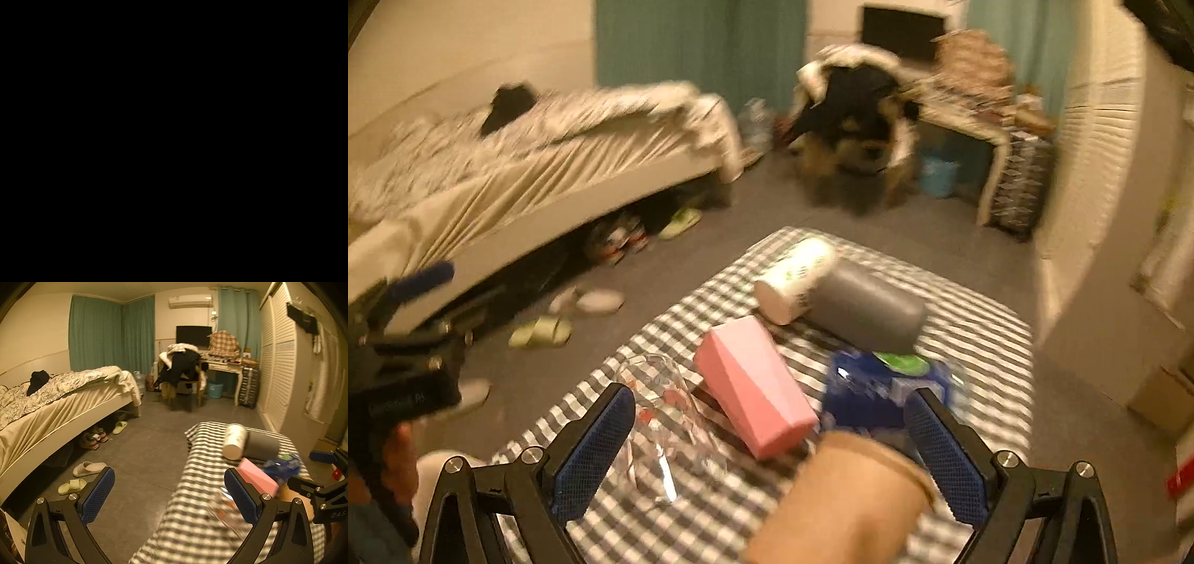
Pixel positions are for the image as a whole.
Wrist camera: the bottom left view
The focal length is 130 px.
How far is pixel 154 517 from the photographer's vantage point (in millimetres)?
639

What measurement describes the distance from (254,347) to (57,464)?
3.32m

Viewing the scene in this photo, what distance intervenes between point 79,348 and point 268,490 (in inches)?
118.39

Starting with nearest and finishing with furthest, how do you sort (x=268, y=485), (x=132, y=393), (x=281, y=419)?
(x=268, y=485)
(x=281, y=419)
(x=132, y=393)

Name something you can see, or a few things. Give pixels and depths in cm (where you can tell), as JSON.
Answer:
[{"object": "bed", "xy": [54, 403]}, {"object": "white cup", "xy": [235, 441], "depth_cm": 29.6}, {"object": "checked tablecloth", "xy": [196, 520], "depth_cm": 19.0}, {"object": "pink box", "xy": [257, 478], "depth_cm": 19.5}, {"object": "blue packet", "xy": [283, 469]}, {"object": "grey cylinder", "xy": [262, 444], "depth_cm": 27.7}]

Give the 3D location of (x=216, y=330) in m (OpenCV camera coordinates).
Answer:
(0.913, -1.918, 1.912)

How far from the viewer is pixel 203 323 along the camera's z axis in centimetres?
193.4

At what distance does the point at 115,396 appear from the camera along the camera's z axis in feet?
4.00

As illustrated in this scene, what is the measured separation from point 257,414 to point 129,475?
6.702ft

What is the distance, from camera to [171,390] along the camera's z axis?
188.7cm

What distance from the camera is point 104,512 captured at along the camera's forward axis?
626mm

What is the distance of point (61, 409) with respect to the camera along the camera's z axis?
2.346 ft

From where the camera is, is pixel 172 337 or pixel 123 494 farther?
pixel 172 337

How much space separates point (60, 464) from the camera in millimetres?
878

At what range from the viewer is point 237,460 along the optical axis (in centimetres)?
31.3

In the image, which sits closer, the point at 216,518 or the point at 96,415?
the point at 216,518

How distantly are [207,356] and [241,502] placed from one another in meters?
2.53

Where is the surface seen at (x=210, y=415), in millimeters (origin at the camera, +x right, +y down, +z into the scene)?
(566, -212, 1778)
